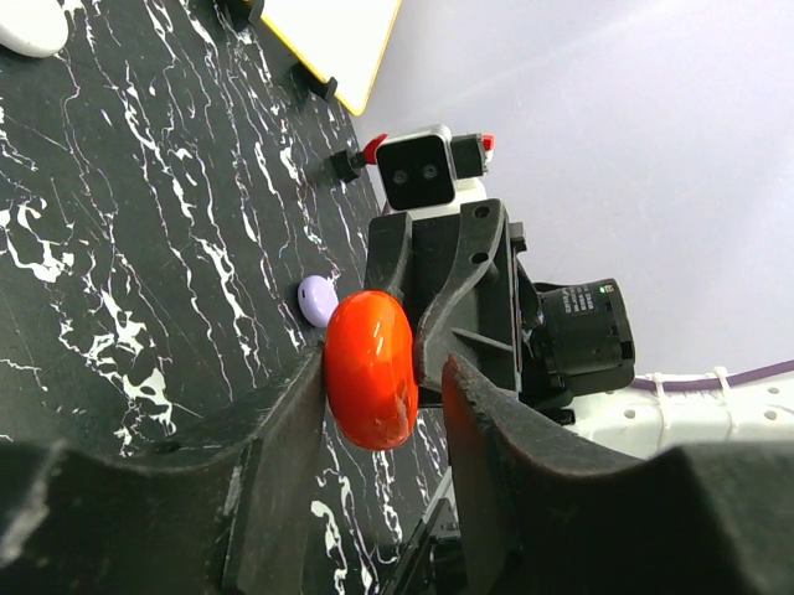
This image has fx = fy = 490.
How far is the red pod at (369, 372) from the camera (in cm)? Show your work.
Actual size ≈ 4.7 cm
Opposite edges: (362, 292), (377, 449)
Size in pixels = √((377 − 362)² + (449 − 292)²) = 158 px
Distance from the camera = focal length × actual size ÷ size in pixels = 490 × 4.7 ÷ 158 = 14.6 cm
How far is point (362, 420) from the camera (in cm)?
13.8
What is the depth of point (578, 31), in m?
0.655
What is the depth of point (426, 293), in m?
0.249
